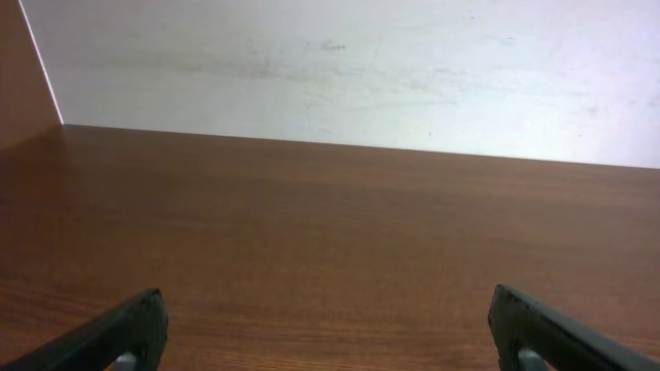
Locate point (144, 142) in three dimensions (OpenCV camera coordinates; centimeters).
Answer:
(-32.5, -7.6, 57.9)

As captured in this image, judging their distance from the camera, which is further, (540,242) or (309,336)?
(540,242)

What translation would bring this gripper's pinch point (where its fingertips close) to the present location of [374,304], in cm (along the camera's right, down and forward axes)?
(4.0, 7.5, 21.2)

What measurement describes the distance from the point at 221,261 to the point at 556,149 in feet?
1.886

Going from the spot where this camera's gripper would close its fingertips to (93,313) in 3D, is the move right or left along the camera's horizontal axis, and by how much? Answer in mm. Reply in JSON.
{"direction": "left", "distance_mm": 202}

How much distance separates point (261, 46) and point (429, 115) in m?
0.303

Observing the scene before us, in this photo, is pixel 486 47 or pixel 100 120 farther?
pixel 100 120

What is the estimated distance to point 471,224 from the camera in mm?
424

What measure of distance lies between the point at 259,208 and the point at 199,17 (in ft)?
1.108

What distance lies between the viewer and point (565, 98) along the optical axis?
0.535 m

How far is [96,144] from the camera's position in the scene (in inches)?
22.23

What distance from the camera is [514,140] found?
578 mm

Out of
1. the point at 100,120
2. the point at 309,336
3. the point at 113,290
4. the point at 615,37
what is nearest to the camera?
the point at 309,336

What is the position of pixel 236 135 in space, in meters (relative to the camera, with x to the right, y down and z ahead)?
(-0.178, -0.096, 0.625)

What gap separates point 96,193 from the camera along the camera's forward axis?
439mm

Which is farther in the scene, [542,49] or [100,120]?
[100,120]

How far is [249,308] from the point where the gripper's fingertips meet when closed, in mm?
225

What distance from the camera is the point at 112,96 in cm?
61.1

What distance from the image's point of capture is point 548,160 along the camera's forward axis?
591 mm

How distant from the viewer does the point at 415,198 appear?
471 mm

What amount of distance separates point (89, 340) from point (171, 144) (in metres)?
0.574

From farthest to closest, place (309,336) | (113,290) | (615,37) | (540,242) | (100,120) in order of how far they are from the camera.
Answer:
1. (100,120)
2. (615,37)
3. (540,242)
4. (113,290)
5. (309,336)

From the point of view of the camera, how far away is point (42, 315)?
0.277 meters

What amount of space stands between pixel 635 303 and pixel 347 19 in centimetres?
49.9

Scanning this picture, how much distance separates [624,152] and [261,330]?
25.83 inches

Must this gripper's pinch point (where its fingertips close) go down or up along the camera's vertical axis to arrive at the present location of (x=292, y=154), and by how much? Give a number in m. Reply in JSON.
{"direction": "up", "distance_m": 0.089}

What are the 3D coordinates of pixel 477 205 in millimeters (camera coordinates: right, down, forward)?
(203, 26, 464)
